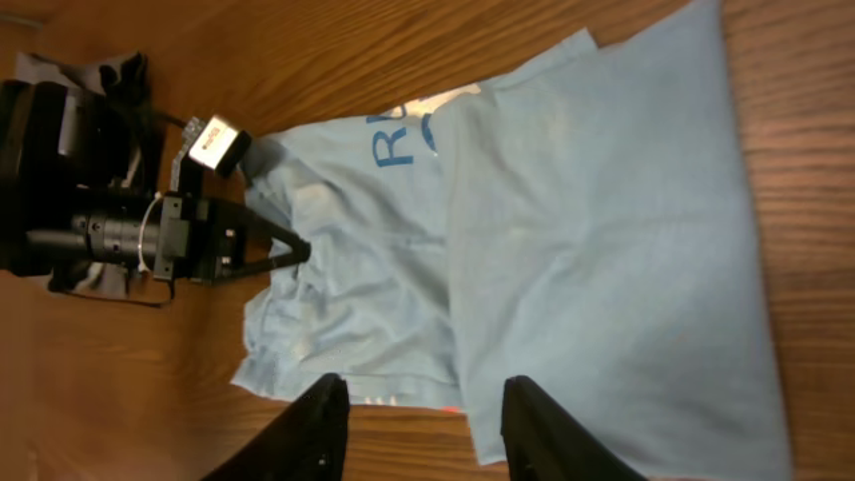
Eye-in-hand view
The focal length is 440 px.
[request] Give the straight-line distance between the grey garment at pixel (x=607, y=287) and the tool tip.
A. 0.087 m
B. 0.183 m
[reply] B
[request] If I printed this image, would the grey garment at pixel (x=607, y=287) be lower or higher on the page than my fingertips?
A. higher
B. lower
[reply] A
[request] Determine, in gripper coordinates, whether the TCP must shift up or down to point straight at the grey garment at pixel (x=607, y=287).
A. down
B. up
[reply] A
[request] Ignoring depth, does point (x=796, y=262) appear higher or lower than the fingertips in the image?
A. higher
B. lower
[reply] A
